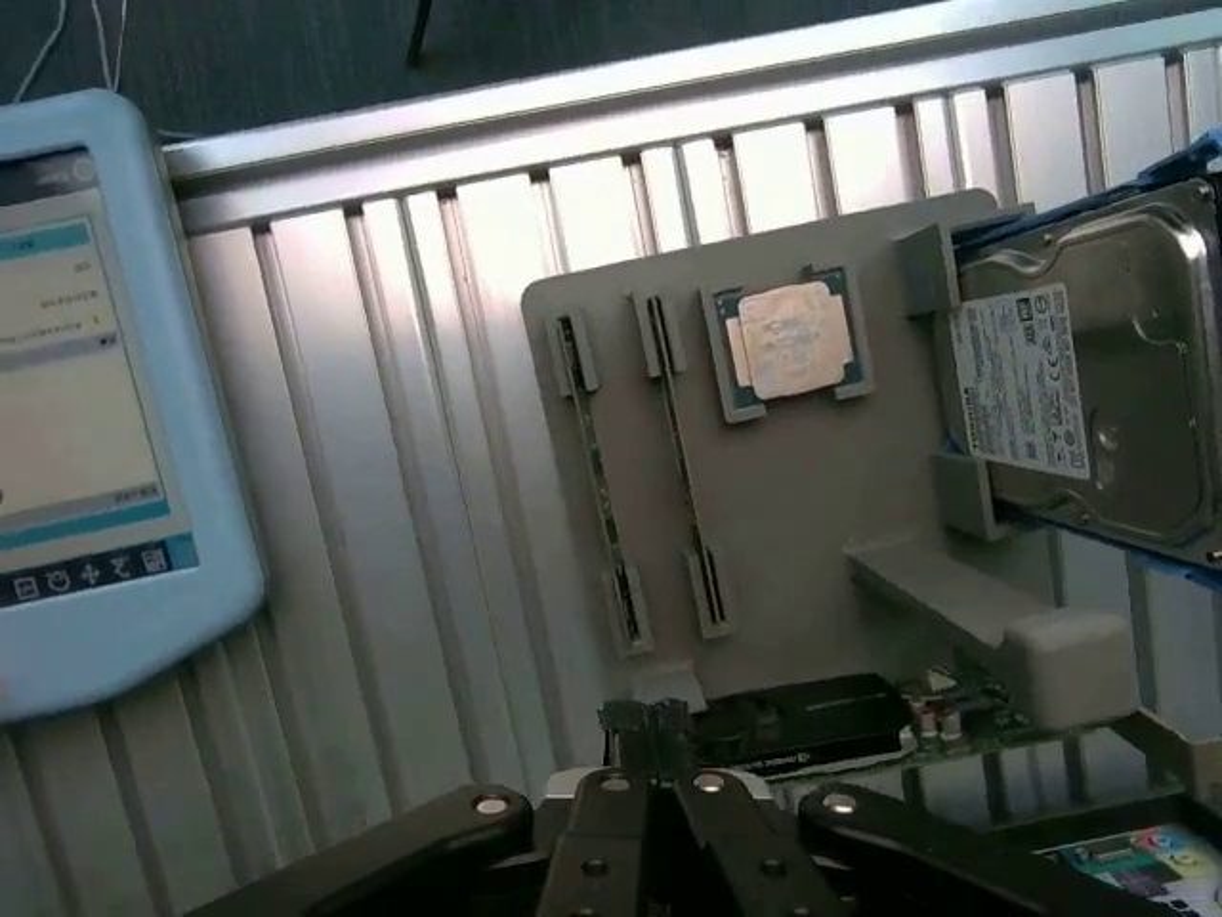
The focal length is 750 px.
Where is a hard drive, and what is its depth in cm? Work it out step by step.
Pixel: (1079, 354)
Edges: (1078, 214), (1078, 528)
Apparent span = 528 - 214 = 314 px
True span: about 10.2 cm
Depth = focal length * true span / apparent span = 750 * 10.2 / 314 = 24.4 cm
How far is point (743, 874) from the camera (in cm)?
8.0
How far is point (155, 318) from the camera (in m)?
0.285
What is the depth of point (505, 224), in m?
0.319
